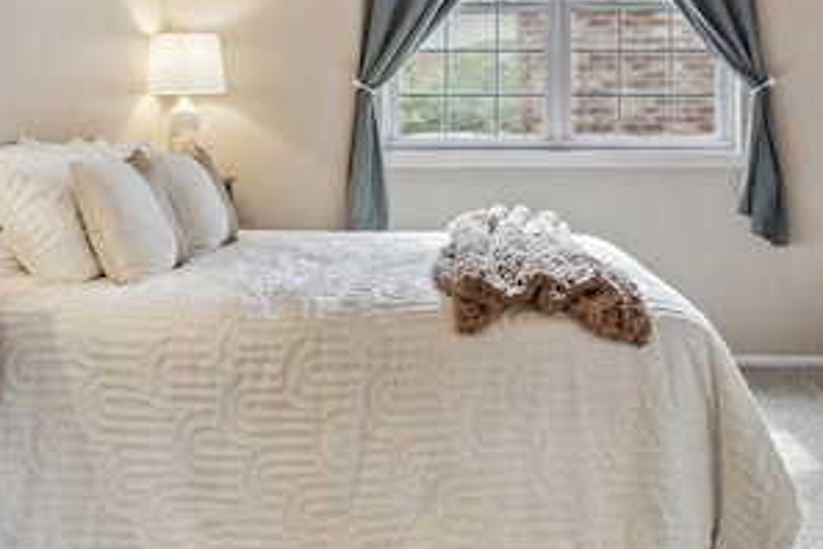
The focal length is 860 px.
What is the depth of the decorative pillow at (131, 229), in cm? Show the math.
Opposite edges: (101, 159), (147, 278)
Actual span ≈ 32.8 cm
Apparent span = √((147 − 101)² + (278 − 159)²) = 128 px
Depth = focal length × actual span / apparent span = 860 × 32.8 / 128 = 220.4 cm
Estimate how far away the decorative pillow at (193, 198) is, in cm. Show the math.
Opposite edges: (172, 153), (215, 251)
Actual span ≈ 34.3 cm
Apparent span = √((215 − 172)² + (251 − 153)²) = 107 px
Depth = focal length × actual span / apparent span = 860 × 34.3 / 107 = 275.7 cm
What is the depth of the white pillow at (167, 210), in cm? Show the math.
Opposite edges: (135, 150), (185, 263)
Actual span ≈ 36.6 cm
Apparent span = √((185 − 135)² + (263 − 150)²) = 124 px
Depth = focal length × actual span / apparent span = 860 × 36.6 / 124 = 253.8 cm
